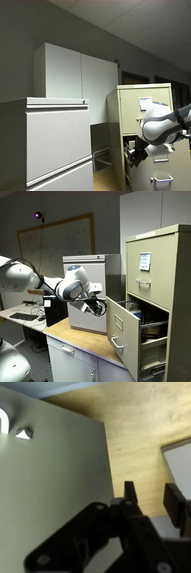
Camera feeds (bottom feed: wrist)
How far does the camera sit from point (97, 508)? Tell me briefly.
Depth: 12.5 cm.
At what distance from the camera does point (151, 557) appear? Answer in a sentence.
I'd estimate 7.2 cm.
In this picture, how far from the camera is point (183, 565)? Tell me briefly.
About 7.8 cm from the camera.
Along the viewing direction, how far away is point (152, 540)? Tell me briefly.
8.5 cm.
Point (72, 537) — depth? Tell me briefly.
Estimated at 9.7 cm.
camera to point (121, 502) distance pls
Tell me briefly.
Estimated at 13.0 cm.
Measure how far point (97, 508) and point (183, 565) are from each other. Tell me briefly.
Approximately 6.1 cm.
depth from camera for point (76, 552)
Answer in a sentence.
The depth is 9.6 cm.
